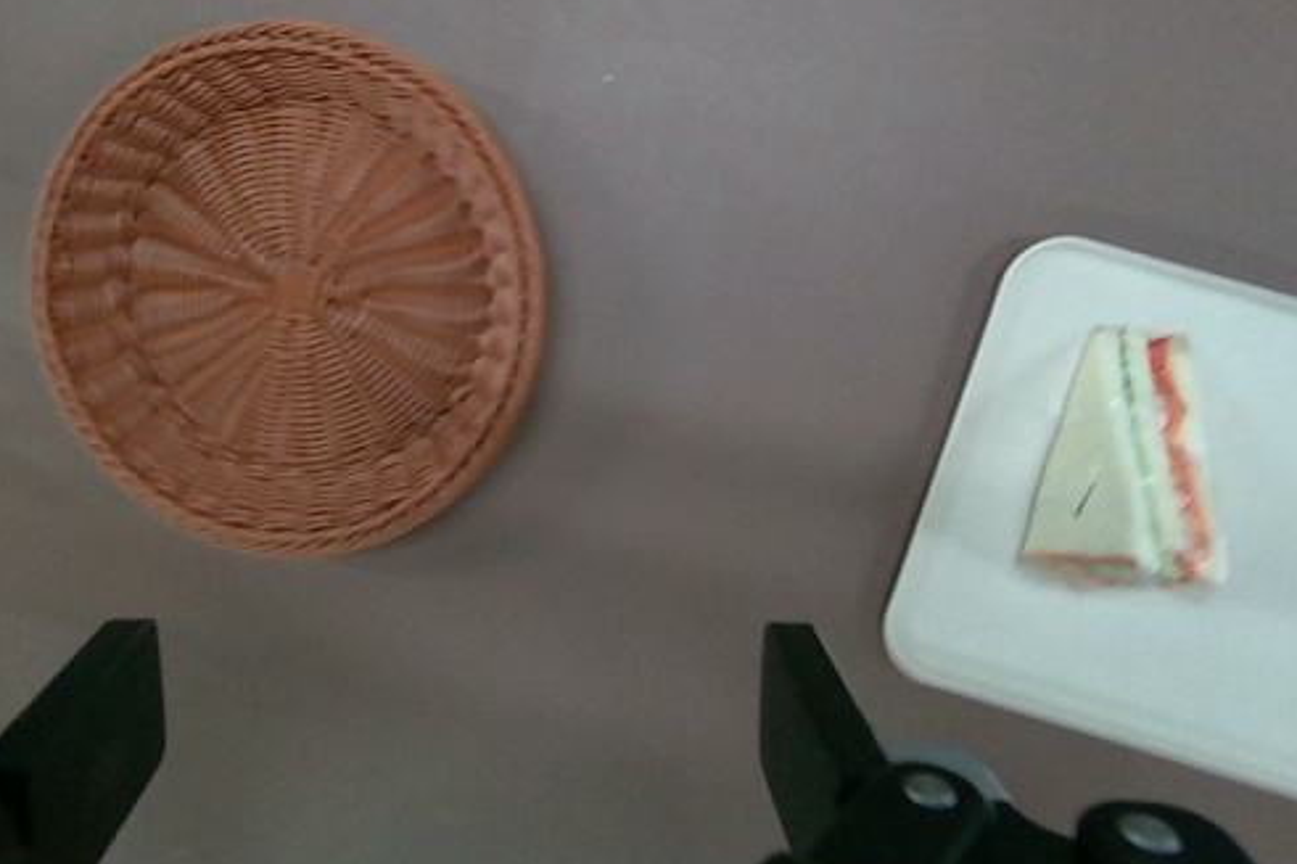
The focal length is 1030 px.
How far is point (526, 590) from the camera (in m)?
0.620
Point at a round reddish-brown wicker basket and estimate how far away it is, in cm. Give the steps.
Location: (289, 268)
Opposite edges: (287, 22), (287, 553)
Apparent size = 553 - 22 = 531 px
Physical size ≈ 29.1 cm
Depth = focal length · physical size / apparent size = 1030 · 29.1 / 531 = 56.4 cm
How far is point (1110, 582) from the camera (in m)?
0.579
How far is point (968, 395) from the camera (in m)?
0.574
